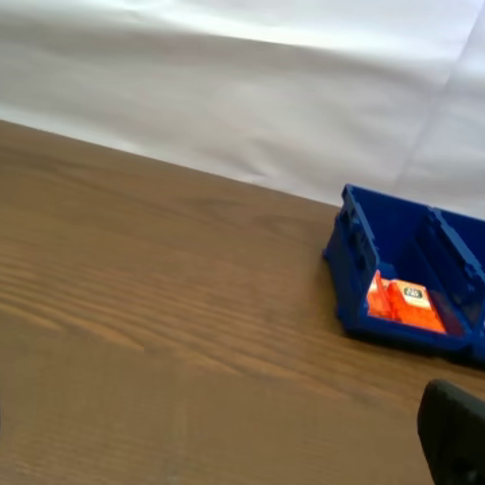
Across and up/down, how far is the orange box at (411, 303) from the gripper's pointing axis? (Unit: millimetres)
Move 171 millimetres right and 146 millimetres down.
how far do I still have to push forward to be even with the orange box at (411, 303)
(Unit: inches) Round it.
That'd be 10 inches.
